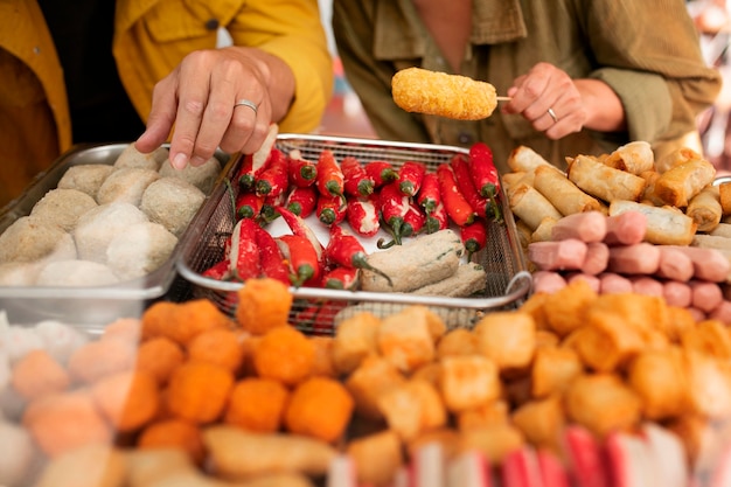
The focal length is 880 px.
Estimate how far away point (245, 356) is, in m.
0.617
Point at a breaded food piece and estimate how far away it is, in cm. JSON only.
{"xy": [265, 452], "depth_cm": 53.8}
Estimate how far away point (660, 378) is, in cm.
55.8
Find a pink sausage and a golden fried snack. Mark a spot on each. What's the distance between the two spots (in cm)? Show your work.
Pink sausage: pixel (557, 255), depth ≈ 76.0 cm
Golden fried snack: pixel (443, 95), depth ≈ 95.4 cm
Offset in the image plane ≈ 19.0 cm
Depth offset = 95.4 − 76.0 = 19.4 cm
Total distance = √(offset in the image plane² + depth offset²) = √(19.0² + 19.4²) = 27.2 cm
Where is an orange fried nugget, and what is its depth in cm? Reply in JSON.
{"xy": [65, 422], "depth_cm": 54.8}
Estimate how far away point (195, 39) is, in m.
1.240
